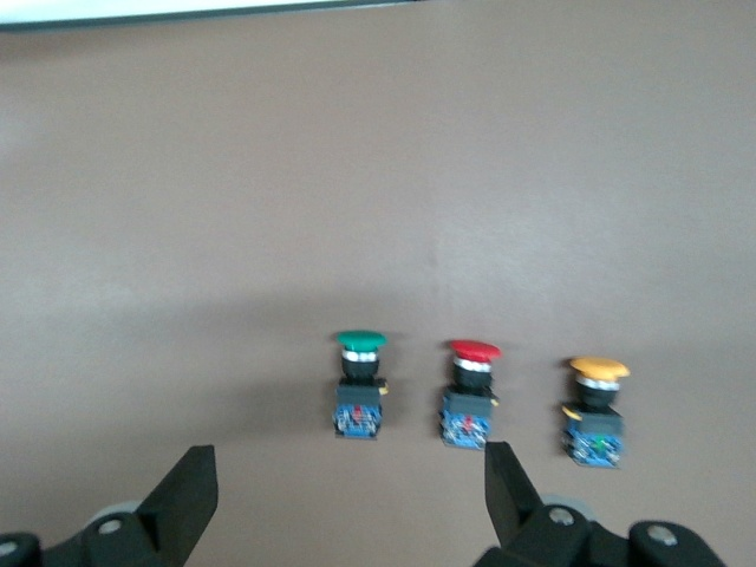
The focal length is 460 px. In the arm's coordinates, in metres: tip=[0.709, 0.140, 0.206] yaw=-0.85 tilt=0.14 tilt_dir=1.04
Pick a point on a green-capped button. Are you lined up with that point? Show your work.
Green-capped button: at (358, 341)
Going straight down, the gripper lands at: (375, 369)
Gap right in the image ≈ -0.012 m
Gap up in the image ≈ 0.021 m
Image right, in the arm's axes = (cos(yaw), sin(yaw)) = (cos(-0.85), sin(-0.85)) = (0.660, -0.751)
Image up, in the arm's axes = (-sin(yaw), cos(yaw)) = (0.751, 0.660)
Move = gap right × image right + gap up × image up = -0.012 × (0.660, -0.751) + 0.021 × (0.751, 0.660) = (0.008, 0.023) m
Target = tip + move = (0.709, 0.140) + (0.008, 0.023) = (0.717, 0.163) m
Length of the move = √(0.008² + 0.023²) = 0.024 m
Lined up (within 0.02 m)? 0.024 ≥ 0.02, so no
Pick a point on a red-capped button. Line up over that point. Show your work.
Red-capped button: at (474, 351)
Going straight down, the gripper lands at: (375, 369)
Gap right in the image ≈ 0.073 m
Gap up in the image ≈ 0.013 m
Image right, in the arm's axes = (cos(yaw), sin(yaw)) = (cos(-0.85), sin(-0.85)) = (0.660, -0.751)
Image up, in the arm's axes = (-sin(yaw), cos(yaw)) = (0.751, 0.660)
Move = gap right × image right + gap up × image up = 0.073 × (0.660, -0.751) + 0.013 × (0.751, 0.660) = (0.058, -0.046) m
Target = tip + move = (0.709, 0.140) + (0.058, -0.046) = (0.767, 0.094) m
Length of the move = √(0.058² + (-0.046)²) = 0.074 m
Lined up to begin with (within 0.02 m)? 0.074 ≥ 0.02, so no
